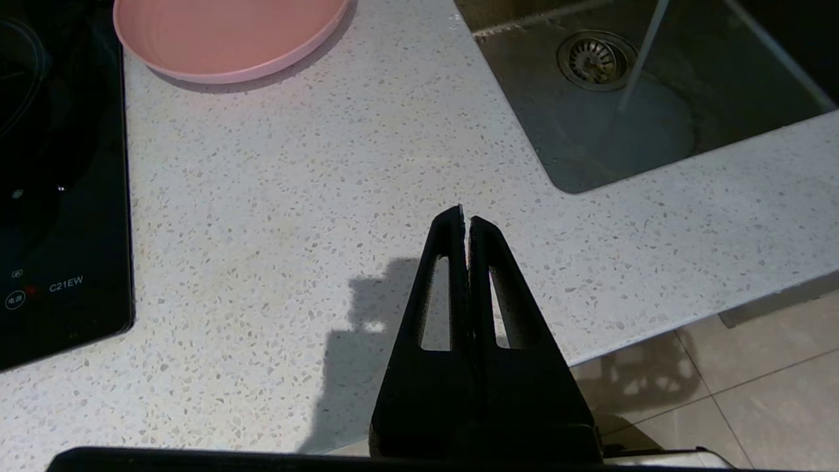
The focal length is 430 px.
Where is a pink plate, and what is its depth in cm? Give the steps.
Location: (211, 41)
Edge pixels: (122, 41), (322, 41)
Apparent span = 322 - 122 = 200 px
Actual span ≈ 15.2 cm
Distance from the camera = focal length * actual span / apparent span = 430 * 15.2 / 200 = 32.7 cm
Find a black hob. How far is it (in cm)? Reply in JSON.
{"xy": [65, 244], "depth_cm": 28.6}
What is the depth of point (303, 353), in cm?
26.0
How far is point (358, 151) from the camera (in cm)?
31.3
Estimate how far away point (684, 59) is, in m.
0.612
